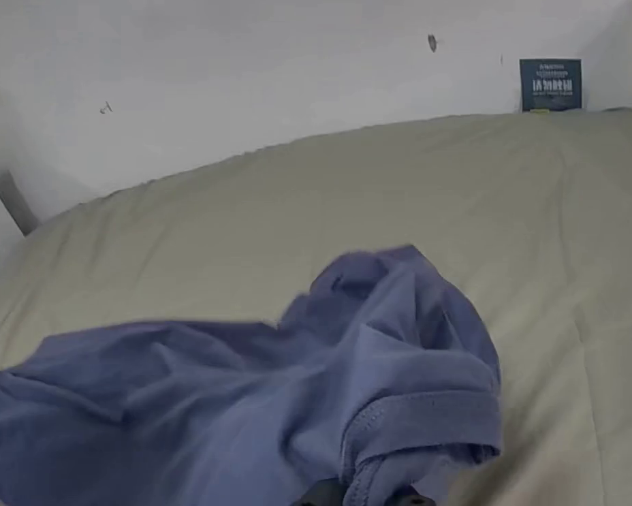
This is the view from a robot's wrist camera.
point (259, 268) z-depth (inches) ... 21
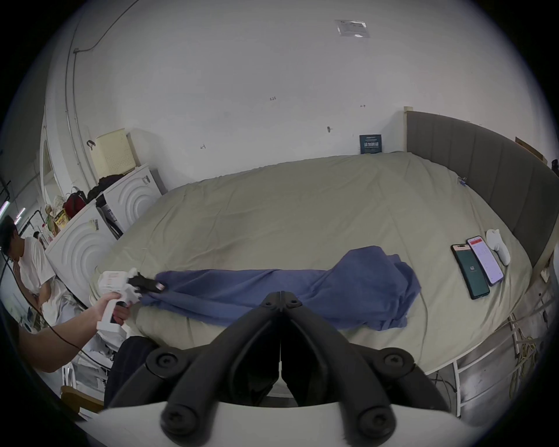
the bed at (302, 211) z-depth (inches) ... 21
